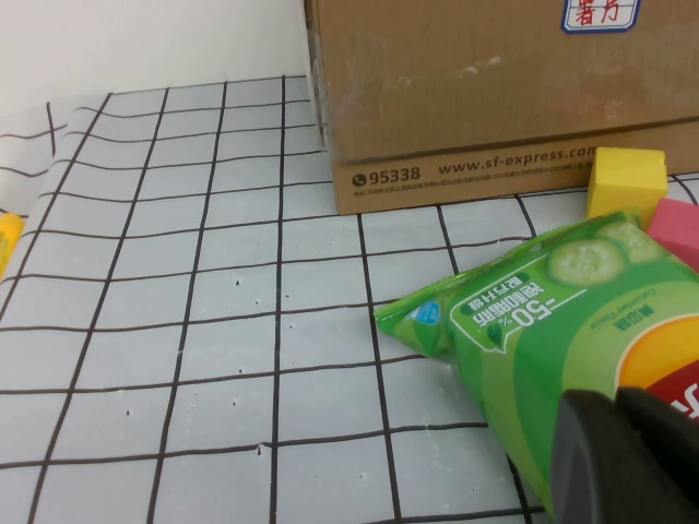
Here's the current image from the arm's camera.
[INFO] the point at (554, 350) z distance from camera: 9 inches
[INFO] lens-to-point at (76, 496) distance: 11 inches
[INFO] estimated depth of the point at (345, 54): 13 inches
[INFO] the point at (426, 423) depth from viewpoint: 11 inches
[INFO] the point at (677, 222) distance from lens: 13 inches
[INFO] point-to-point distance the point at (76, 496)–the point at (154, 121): 13 inches
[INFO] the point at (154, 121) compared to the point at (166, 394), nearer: the point at (166, 394)
